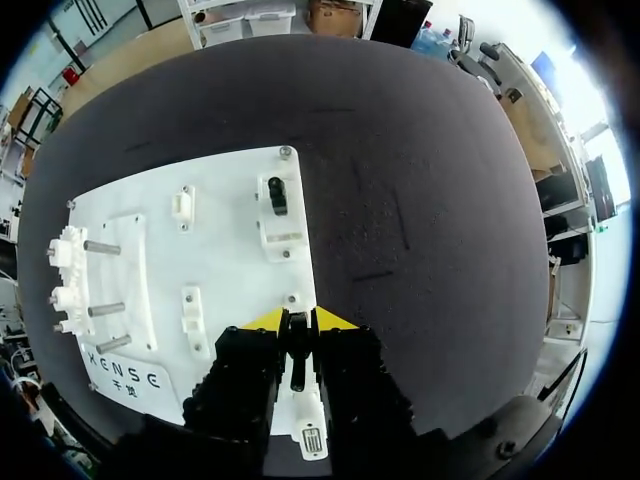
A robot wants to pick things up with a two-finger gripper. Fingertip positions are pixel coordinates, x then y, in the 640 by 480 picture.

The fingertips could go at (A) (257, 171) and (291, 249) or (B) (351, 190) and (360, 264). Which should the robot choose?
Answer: A

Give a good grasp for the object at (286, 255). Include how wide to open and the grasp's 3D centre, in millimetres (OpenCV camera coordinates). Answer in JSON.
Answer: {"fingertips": [[255, 174], [309, 236]], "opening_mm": 54, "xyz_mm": [-17, -19, 131]}

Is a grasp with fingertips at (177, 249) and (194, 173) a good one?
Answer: Yes

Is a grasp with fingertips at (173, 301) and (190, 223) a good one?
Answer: No

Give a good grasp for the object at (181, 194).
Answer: [[167, 211], [203, 208]]

